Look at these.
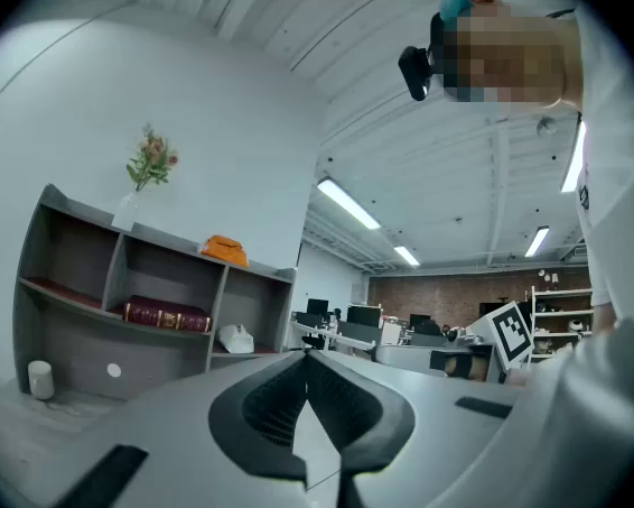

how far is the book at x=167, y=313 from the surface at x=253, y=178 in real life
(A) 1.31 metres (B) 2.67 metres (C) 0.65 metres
C
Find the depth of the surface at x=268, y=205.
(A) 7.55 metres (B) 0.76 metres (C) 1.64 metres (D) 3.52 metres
B
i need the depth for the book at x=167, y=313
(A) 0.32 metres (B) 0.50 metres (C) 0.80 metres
A
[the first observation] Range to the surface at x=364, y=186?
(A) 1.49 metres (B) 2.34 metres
B
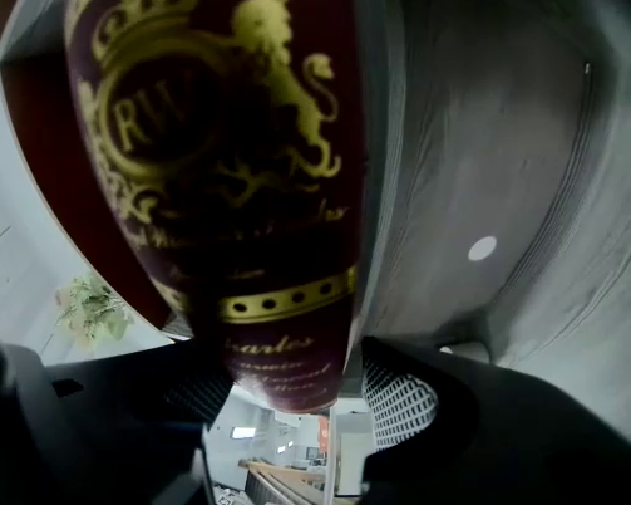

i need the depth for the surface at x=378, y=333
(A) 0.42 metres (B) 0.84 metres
A
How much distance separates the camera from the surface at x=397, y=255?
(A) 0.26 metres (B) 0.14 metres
A
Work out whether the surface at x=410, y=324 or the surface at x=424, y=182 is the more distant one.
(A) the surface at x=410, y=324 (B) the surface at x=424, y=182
A
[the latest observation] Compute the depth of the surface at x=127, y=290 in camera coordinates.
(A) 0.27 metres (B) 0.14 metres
B
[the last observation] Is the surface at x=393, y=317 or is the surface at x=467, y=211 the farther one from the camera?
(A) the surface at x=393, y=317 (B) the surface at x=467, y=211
A
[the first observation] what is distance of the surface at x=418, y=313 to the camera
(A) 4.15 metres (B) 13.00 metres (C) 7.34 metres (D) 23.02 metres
A
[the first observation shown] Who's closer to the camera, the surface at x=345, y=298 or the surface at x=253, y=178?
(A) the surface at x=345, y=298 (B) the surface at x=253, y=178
B
